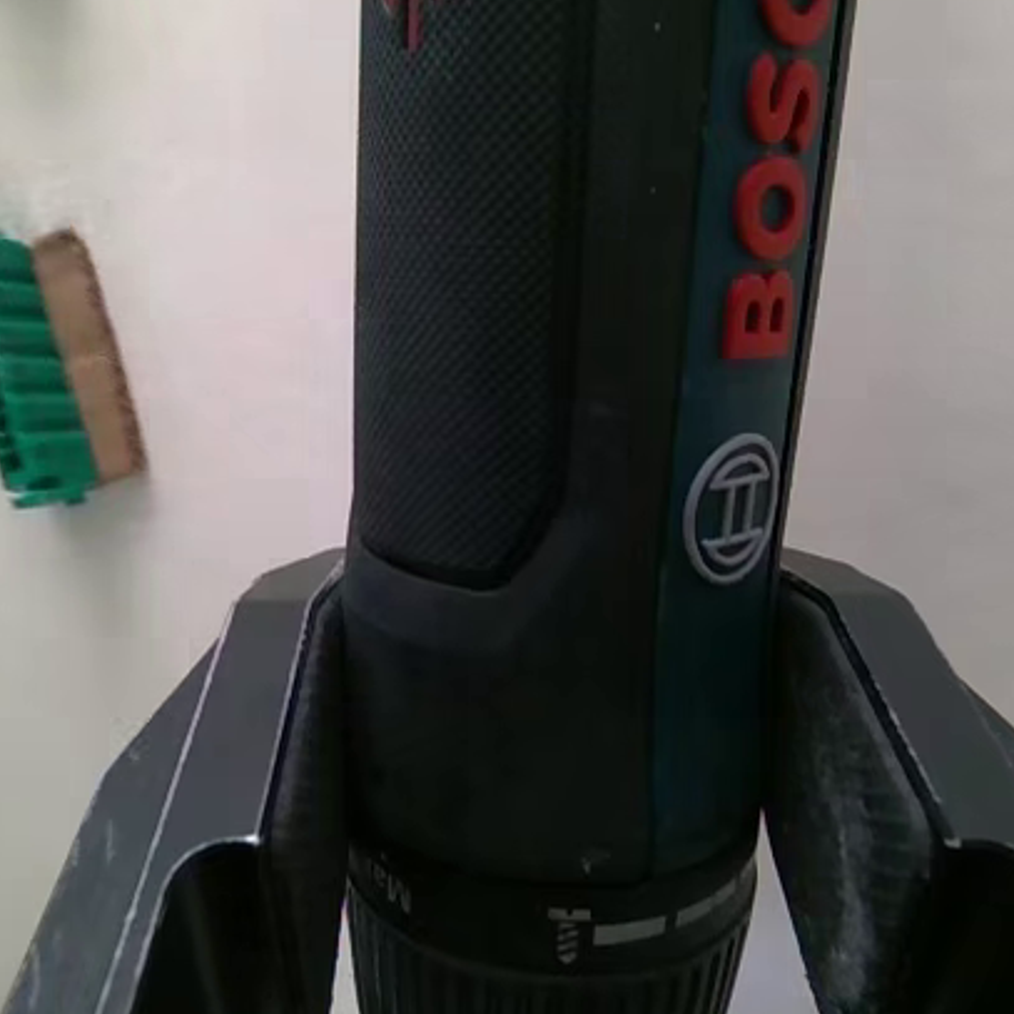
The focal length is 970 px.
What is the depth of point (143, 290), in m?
0.17
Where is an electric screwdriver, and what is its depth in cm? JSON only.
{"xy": [599, 113], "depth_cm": 6.1}
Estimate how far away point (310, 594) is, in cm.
8.4
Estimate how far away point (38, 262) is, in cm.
16.7
